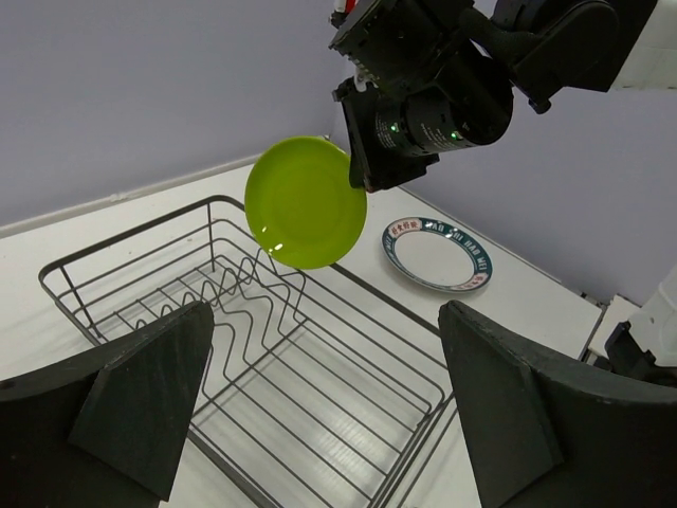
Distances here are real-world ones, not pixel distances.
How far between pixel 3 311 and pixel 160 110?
0.382m

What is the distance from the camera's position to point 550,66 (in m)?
0.229

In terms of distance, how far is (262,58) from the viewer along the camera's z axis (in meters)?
0.777

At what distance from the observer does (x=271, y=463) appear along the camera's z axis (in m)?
0.411

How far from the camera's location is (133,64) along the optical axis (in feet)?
2.006

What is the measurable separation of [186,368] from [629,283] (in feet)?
2.751

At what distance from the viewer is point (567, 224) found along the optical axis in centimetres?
77.3

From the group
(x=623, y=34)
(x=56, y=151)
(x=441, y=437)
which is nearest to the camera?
(x=623, y=34)

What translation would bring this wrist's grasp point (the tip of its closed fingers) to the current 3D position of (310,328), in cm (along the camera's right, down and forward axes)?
(-3.6, 7.6, 41.1)

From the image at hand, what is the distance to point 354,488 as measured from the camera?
0.407m

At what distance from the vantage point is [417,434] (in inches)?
18.47

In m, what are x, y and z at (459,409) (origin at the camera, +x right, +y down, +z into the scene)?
(0.037, 0.046, 0.128)

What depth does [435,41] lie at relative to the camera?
241mm

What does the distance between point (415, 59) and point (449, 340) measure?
7.06 inches

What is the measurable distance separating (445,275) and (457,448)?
0.989 feet

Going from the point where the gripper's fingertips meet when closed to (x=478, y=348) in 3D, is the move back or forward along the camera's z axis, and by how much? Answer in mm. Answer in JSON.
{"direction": "back", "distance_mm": 40}

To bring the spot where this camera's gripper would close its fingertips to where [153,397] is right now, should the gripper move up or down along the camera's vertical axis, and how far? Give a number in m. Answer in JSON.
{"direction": "down", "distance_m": 0.019}

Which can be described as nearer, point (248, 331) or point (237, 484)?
point (237, 484)

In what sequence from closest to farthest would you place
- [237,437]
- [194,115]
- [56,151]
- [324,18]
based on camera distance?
[237,437] → [56,151] → [194,115] → [324,18]

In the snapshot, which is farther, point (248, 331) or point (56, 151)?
point (56, 151)

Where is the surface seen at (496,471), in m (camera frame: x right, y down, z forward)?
(0.037, 0.050, 0.098)

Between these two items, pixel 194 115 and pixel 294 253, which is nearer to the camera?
pixel 294 253

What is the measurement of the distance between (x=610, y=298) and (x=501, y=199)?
0.903ft

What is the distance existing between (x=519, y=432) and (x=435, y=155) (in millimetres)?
303

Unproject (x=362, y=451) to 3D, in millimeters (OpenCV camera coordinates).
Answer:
(22, 203, 438)

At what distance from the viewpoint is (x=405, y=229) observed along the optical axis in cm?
77.3

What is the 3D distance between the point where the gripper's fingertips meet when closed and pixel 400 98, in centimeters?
17.3
